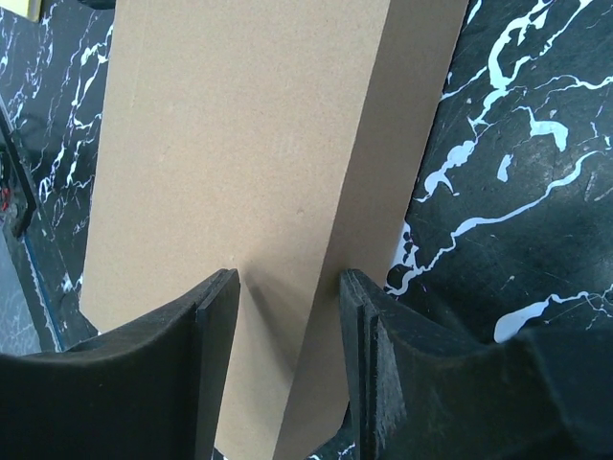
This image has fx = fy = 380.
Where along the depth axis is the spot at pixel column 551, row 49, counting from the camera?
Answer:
Estimated at 6in.
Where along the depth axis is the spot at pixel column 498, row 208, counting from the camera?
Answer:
Estimated at 6in.
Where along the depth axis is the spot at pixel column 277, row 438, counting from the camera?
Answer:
Estimated at 6in.
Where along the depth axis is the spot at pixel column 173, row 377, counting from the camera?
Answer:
Estimated at 3in.
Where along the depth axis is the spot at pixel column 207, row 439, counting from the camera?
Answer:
Estimated at 4in.
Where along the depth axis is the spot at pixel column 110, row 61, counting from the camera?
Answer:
Estimated at 8in.
